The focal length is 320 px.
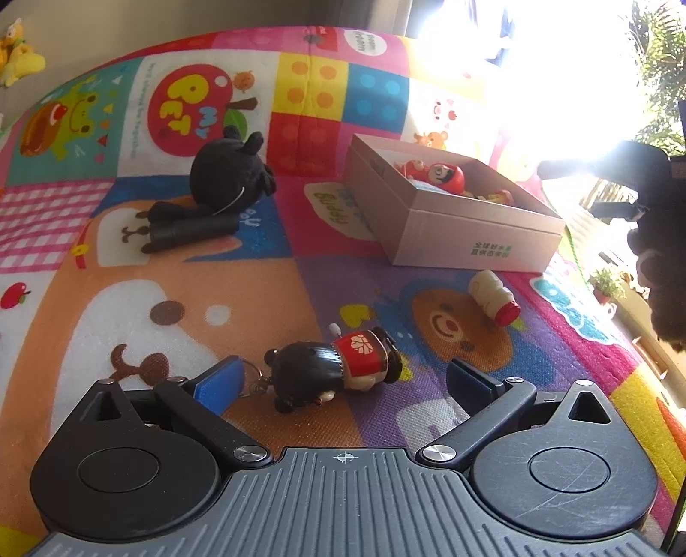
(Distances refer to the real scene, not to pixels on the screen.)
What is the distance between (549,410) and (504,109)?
1.980 ft

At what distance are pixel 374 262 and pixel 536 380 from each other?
0.157 metres

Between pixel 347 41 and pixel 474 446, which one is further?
pixel 347 41

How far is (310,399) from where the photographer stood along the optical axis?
132 mm

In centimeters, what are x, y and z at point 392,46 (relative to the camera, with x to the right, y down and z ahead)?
(8.0, -38.9, 41.5)

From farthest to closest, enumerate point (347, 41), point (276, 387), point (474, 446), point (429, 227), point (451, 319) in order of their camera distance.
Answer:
1. point (347, 41)
2. point (429, 227)
3. point (451, 319)
4. point (276, 387)
5. point (474, 446)

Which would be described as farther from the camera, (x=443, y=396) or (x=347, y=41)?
(x=347, y=41)

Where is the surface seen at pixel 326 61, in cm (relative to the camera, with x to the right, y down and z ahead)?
(-2.4, -31.7, 37.7)

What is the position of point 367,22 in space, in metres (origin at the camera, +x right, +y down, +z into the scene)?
(0.052, -0.588, 0.542)

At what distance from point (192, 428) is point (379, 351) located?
0.098 metres

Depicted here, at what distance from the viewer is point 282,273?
229 millimetres

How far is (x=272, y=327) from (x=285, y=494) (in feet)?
0.461

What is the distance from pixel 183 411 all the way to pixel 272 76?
1.388 feet

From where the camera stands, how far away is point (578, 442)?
5.3cm

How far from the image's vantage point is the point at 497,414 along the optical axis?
7.5 cm

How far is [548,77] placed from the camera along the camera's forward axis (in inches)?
69.08

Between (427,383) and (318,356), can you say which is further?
(427,383)

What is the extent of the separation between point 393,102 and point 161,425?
0.483 m

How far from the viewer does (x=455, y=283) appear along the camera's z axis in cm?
26.3

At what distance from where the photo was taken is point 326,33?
1.268 ft

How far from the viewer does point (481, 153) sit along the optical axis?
1.685ft

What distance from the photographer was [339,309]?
21.0cm

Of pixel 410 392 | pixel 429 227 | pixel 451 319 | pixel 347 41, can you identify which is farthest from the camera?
pixel 347 41
